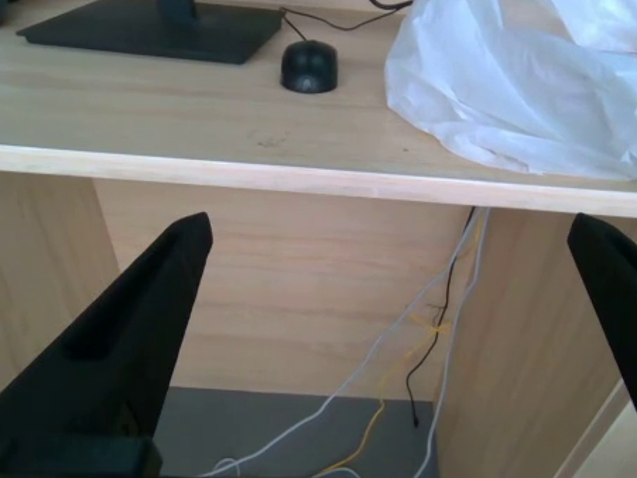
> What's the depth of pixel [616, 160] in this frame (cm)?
Approx. 24.3 cm.
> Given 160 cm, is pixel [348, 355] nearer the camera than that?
Yes.
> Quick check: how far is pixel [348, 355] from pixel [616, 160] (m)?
Approx. 0.890 m.
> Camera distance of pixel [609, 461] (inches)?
Approx. 18.3 in.
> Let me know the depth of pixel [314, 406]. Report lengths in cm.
Approx. 112.7 cm.
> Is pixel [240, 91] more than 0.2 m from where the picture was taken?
Yes.
